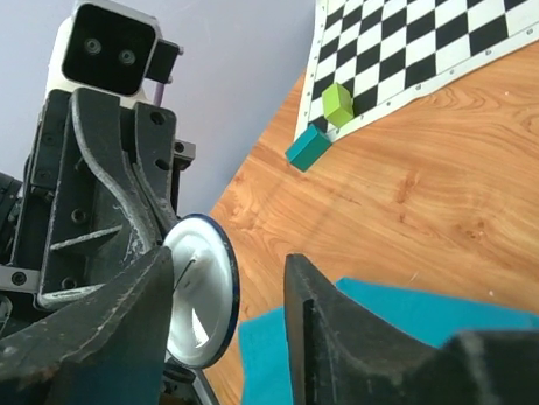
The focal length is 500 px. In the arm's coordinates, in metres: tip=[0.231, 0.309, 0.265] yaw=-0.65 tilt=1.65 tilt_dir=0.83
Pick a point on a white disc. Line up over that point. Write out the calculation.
White disc: at (205, 265)
Where the gripper would land: (227, 258)
Offset right in the picture ≈ 0.003 m
Offset up in the picture ≈ -0.010 m
Picture right, in the arm's axes = (cos(yaw), sin(yaw)) = (cos(-0.65), sin(-0.65)) = (0.796, -0.605)
Picture up, in the arm's axes = (-sin(yaw), cos(yaw)) = (0.605, 0.796)
Move = offset right * picture right + offset up * picture up = 0.003 * (0.796, -0.605) + (-0.010) * (0.605, 0.796) = (-0.004, -0.010) m
Goal = tip + move = (0.231, 0.309) + (-0.004, -0.010) = (0.227, 0.299) m
Distance to move = sqrt((-0.004)^2 + (-0.010)^2) = 0.011 m
Already lined up (within 0.02 m)? 0.011 < 0.02, so yes
